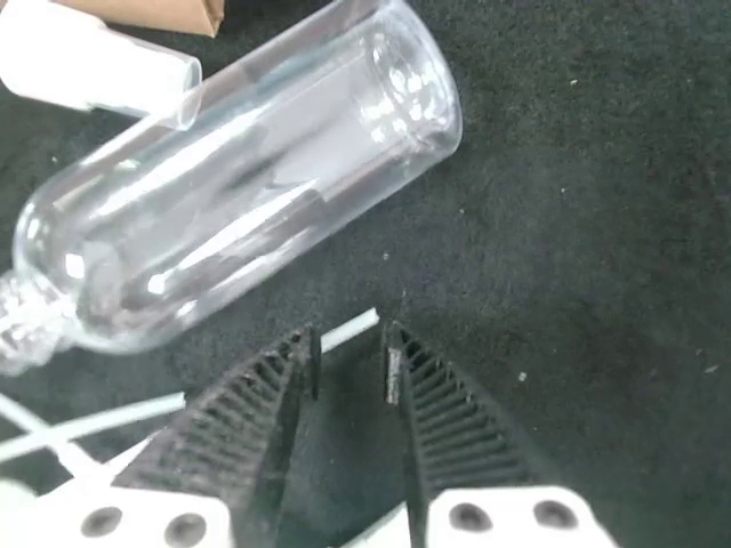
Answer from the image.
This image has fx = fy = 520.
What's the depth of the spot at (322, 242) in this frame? 13.8 cm
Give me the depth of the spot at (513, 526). 7.5 cm
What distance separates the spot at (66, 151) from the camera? 13.6 cm
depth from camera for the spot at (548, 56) 14.2 cm
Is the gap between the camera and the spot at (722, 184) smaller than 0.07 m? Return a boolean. false
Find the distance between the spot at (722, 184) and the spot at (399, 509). 12.3 cm
